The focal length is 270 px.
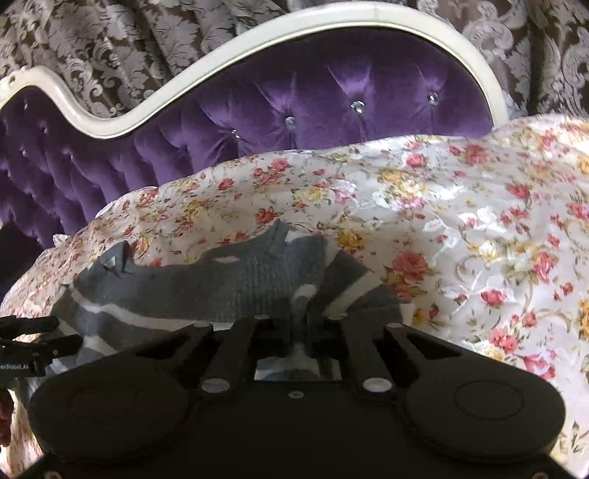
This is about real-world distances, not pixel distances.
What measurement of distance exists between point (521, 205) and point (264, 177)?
286 mm

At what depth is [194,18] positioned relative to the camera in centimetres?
30.8

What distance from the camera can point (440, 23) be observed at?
0.24 metres

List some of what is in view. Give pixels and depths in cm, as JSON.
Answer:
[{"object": "floral bedspread", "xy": [478, 240], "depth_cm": 16.3}]

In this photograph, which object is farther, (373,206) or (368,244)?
(373,206)

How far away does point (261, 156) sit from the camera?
35.9 centimetres

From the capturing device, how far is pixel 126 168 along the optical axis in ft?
1.52

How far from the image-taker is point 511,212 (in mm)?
169

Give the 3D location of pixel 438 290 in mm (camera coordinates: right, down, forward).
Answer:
(84, 31, 148)

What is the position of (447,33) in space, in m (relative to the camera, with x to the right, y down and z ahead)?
(0.199, -0.274, 0.246)

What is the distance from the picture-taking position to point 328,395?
0.05m

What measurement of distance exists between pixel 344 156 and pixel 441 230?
6.84 inches

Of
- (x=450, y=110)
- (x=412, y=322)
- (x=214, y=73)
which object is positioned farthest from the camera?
(x=214, y=73)

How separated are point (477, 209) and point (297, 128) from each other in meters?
0.25

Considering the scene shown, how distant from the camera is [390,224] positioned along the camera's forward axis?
20.5cm

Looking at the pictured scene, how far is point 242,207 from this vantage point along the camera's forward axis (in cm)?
29.8

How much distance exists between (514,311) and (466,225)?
0.08 meters

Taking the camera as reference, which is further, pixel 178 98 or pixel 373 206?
pixel 178 98
